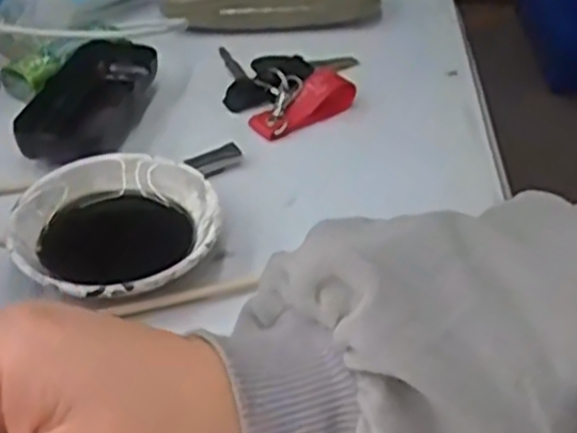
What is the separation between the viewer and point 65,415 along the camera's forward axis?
0.663 ft

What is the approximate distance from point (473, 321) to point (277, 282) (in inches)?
2.52

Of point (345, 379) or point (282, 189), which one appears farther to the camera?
point (282, 189)

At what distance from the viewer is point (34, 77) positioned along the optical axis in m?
0.473

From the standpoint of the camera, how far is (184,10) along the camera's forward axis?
0.538 m

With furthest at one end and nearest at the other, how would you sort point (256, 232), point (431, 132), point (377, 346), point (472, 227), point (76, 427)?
point (431, 132) → point (256, 232) → point (472, 227) → point (377, 346) → point (76, 427)

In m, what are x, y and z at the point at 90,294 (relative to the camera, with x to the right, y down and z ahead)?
(-0.082, 0.032, 0.326)

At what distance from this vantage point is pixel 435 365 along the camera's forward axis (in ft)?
0.741

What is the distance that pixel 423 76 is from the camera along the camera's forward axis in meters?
0.506

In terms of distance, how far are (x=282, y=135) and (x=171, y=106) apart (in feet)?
0.266

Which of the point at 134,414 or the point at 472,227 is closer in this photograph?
the point at 134,414

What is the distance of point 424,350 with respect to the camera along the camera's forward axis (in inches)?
8.95

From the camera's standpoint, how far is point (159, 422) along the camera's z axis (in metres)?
0.207

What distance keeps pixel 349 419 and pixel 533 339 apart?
62 mm

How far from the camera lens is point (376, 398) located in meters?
0.223

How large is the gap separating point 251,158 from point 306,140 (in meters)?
0.037

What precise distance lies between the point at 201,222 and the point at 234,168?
64mm

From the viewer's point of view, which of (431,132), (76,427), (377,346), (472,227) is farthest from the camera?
(431,132)

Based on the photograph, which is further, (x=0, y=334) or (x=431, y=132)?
(x=431, y=132)

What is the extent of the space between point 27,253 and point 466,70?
0.302 m

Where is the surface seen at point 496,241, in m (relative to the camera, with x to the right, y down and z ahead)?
(0.072, 0.008, 0.277)

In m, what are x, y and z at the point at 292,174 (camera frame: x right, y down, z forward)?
(0.002, -0.022, 0.427)

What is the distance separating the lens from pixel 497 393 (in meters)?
0.227
